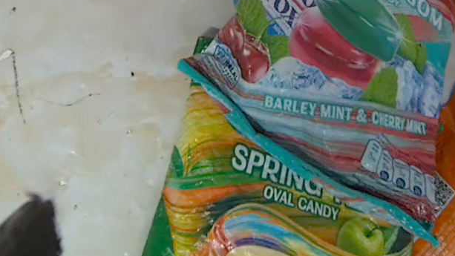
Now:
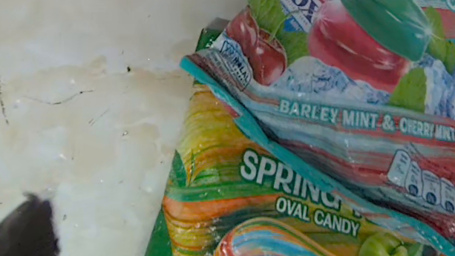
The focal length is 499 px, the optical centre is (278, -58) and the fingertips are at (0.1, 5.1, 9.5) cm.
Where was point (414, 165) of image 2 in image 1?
[385, 153]
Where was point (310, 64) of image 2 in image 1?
[291, 64]
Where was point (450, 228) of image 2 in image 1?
[419, 210]
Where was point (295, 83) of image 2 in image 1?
[278, 81]
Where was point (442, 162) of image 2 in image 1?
[412, 152]
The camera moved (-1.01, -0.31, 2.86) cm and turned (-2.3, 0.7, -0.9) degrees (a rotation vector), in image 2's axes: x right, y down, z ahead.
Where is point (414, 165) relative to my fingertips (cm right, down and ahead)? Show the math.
Match in image 1: (385, 153)
Lens distortion: small
Without the rotation = (385, 153) rotated by (2.3, -0.7, 0.9) degrees = (374, 131)
Shift in x = 374 − 414 = -40 px
Pixels from centre = 374 − 278 = 96 px
Depth = (focal length × move right − pixels from centre × move ahead) / shift = (499 × (-1.01) − 96 × 2.86) / (-40) = (-503.99 − 274.56) / (-40) = -778.55 / (-40) = 19.5 cm
Right of the camera ≈ 5.3 cm
Down from the camera ≈ 8.1 cm
Offset = (right, down, depth) − fingertips = (5.3, 8.1, 19.5) − (0.1, 5.1, 9.5) = (5.2, 3.0, 10.0) cm
If I closed now, would that point be between the fingertips? no
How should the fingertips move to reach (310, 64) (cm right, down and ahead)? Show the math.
Match in image 1: (291, 64)
Lens distortion: small
Without the rotation = (291, 64) rotated by (2.3, -0.7, 0.9) degrees = (283, 43)
Shift in x = 283 − 310 = -27 px
Pixels from centre = 283 − 278 = 5 px
Depth = (focal length × move right − pixels from centre × move ahead) / shift = (499 × (-1.01) − 5 × 2.86) / (-27) = (-503.99 − 14.3) / (-27) = -518.29 / (-27) = 19.2 cm
Right of the camera ≈ 1.2 cm
Down from the camera ≈ 4.4 cm
Offset = (right, down, depth) − fingertips = (1.2, 4.4, 19.2) − (0.1, 5.1, 9.5) = (1.1, -0.7, 9.7) cm
If I closed now, would that point be between the fingertips? no
